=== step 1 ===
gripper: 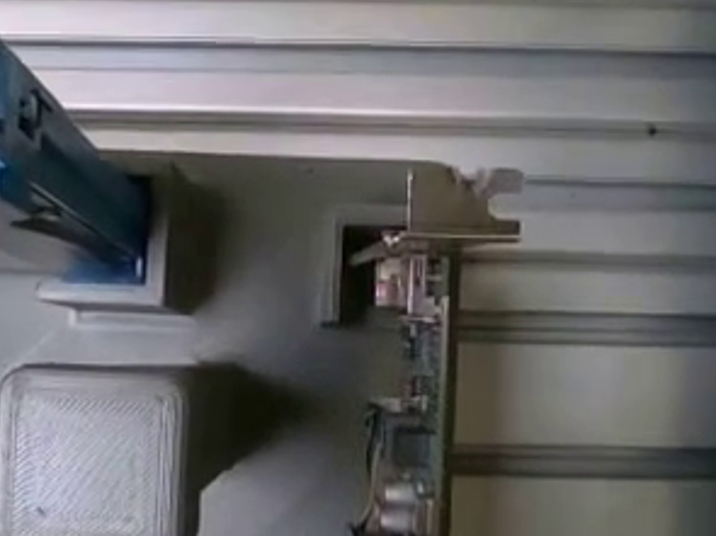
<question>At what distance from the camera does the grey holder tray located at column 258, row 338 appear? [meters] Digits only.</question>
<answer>0.278</answer>
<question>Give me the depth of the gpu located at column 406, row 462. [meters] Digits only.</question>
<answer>0.205</answer>
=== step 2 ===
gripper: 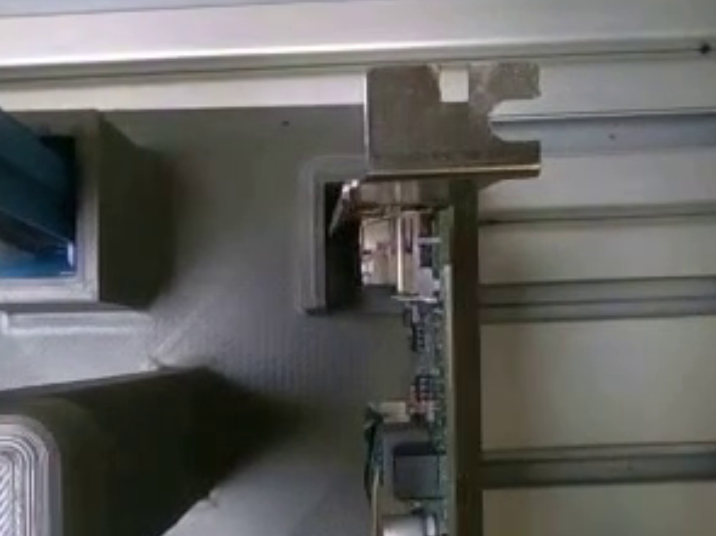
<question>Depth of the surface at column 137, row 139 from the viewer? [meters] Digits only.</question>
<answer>0.230</answer>
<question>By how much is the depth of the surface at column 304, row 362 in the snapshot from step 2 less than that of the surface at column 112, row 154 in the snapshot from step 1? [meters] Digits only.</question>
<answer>0.055</answer>
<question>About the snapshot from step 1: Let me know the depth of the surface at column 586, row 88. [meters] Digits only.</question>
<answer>0.294</answer>
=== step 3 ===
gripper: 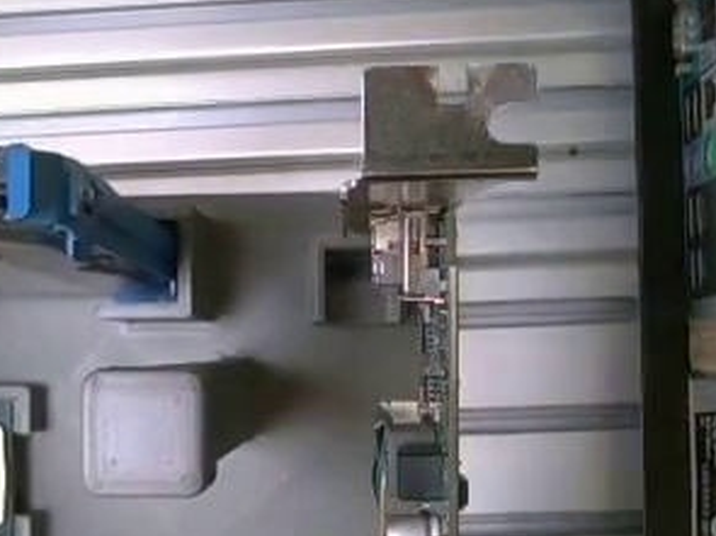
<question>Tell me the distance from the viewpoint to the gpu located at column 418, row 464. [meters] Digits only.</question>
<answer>0.136</answer>
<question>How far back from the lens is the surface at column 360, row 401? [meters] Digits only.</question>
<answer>0.352</answer>
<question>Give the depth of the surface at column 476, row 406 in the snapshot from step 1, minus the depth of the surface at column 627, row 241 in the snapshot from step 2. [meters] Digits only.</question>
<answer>0.051</answer>
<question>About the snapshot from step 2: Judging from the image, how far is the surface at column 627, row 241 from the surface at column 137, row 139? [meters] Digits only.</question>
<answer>0.120</answer>
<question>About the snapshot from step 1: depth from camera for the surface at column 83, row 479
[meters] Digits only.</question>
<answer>0.135</answer>
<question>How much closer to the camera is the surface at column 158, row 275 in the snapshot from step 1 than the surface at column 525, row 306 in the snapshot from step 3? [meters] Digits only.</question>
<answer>0.121</answer>
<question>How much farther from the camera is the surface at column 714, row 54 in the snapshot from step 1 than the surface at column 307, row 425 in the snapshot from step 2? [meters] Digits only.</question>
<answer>0.073</answer>
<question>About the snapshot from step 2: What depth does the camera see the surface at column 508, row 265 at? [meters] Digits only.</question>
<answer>0.232</answer>
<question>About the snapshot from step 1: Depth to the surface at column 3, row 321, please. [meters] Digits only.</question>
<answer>0.277</answer>
